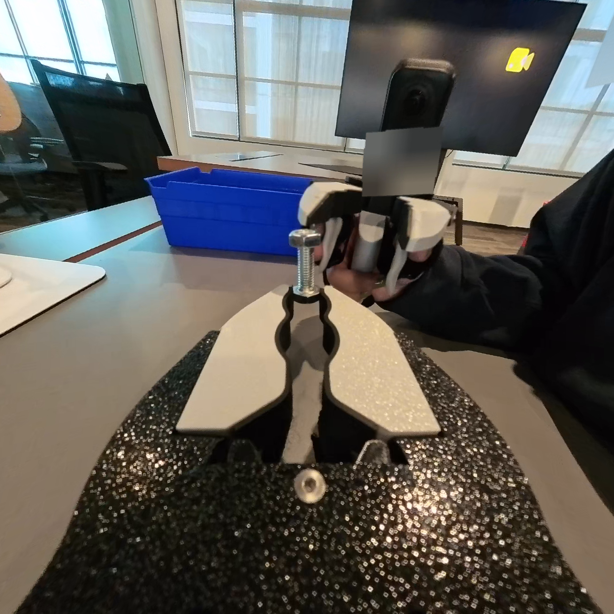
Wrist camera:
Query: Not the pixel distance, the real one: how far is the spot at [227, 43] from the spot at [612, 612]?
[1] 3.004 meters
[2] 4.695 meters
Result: [2] 4.695 meters
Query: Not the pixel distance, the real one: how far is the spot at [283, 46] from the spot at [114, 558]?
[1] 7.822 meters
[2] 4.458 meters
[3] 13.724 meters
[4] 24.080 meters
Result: [2] 4.458 meters
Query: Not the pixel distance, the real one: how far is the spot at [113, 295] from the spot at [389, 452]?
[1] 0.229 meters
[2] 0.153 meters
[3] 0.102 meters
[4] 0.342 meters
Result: [4] 0.342 meters
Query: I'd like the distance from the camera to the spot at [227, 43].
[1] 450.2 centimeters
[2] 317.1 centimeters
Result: [2] 317.1 centimeters
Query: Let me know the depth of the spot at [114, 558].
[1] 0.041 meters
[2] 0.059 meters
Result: [1] 0.041 meters
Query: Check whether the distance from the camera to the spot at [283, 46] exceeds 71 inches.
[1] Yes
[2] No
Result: [1] Yes
